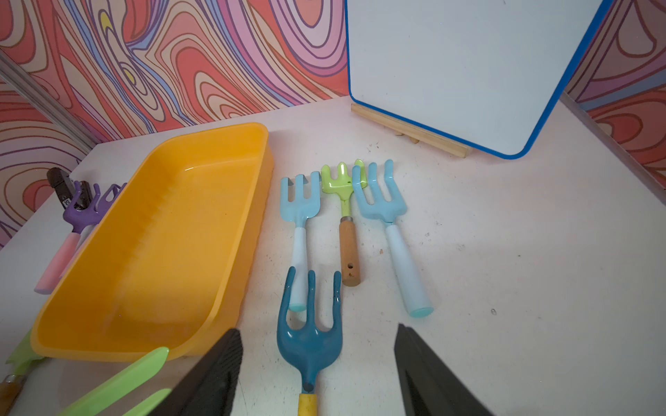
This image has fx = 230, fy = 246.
How far apart are the fingertips and the wooden stand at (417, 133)? Use a full sentence.
Answer:
The separation between the fingertips and the wooden stand measures 13.4 inches.
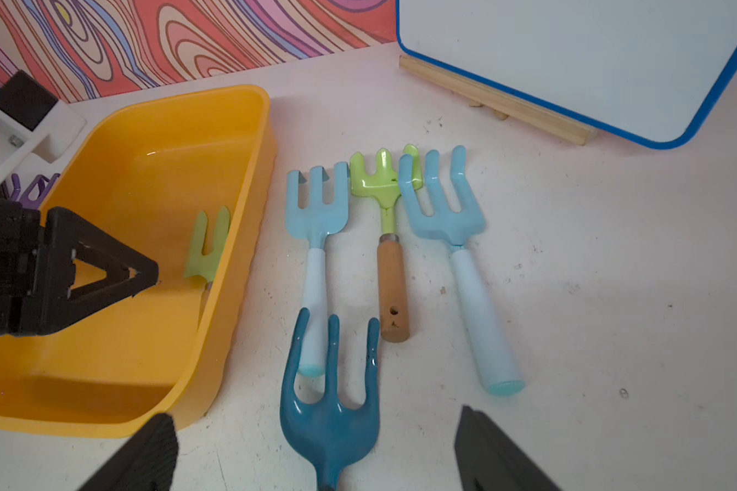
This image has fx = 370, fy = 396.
How far apart are the fingertips and the wooden stand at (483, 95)? Use a full sentence.
Answer:
The separation between the fingertips and the wooden stand measures 14.4 inches.
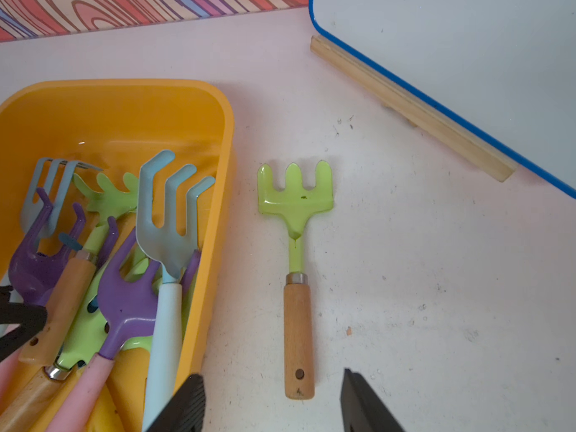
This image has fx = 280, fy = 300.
How far apart are the fingertips and the wooden handle at (299, 366)? Use a full sentence.
Answer:
The separation between the fingertips and the wooden handle at (299, 366) measures 4.9 inches.
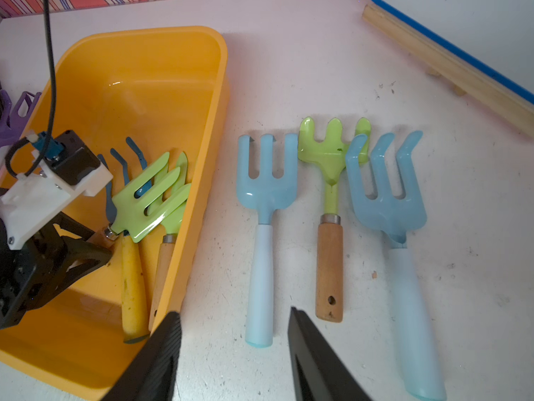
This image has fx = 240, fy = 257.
How far apart are the fingertips and the pale blue hand rake at (395, 216)? Use a full sentence.
Answer:
The separation between the fingertips and the pale blue hand rake at (395, 216) measures 7.8 inches.
